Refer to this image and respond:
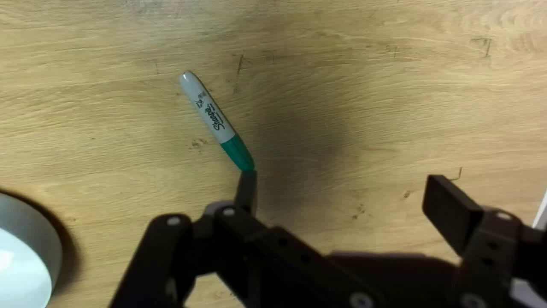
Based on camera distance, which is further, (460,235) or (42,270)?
(42,270)

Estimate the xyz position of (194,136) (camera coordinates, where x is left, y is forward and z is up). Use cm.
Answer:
(9.4, 36.6, 2.2)

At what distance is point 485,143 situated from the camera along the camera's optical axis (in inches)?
17.39

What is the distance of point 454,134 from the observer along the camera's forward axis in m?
0.426

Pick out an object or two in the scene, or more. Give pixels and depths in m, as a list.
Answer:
- marker [217,121]: 0.359 m

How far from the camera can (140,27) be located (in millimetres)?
306

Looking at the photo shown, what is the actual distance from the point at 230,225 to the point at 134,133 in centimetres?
28.8

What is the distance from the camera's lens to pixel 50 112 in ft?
1.075

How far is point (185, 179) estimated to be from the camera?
389mm

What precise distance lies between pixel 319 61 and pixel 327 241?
0.269m

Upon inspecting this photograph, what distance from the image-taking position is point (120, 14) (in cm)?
29.9

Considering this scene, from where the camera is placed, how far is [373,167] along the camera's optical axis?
0.429 m

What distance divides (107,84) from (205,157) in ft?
0.423

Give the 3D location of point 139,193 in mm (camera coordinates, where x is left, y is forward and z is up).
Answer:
(168, 388, -48)

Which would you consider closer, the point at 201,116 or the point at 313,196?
the point at 201,116

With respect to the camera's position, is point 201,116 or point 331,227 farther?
point 331,227

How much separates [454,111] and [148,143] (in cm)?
38.6

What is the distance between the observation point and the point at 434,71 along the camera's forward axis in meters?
0.380
